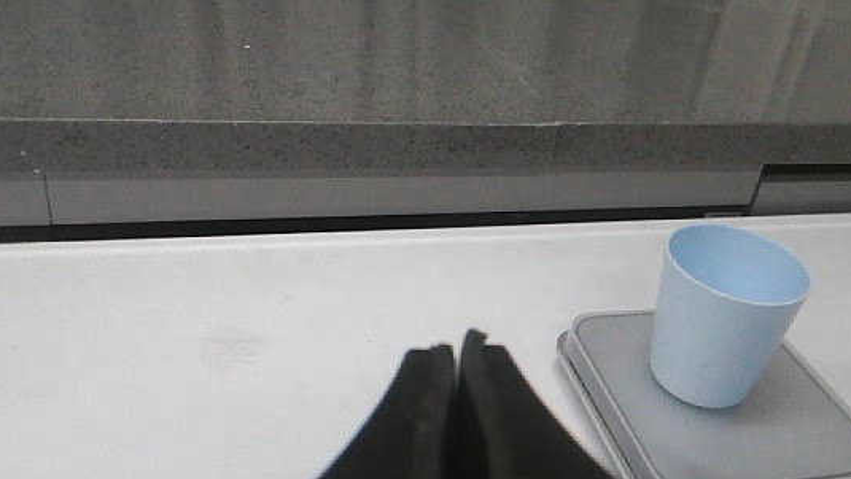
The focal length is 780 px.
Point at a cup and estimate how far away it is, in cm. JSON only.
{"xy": [719, 317], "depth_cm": 39.6}
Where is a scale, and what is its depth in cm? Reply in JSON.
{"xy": [773, 476], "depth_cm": 40.3}
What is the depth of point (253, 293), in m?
0.542
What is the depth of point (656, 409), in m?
0.435
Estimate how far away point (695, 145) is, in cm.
66.3
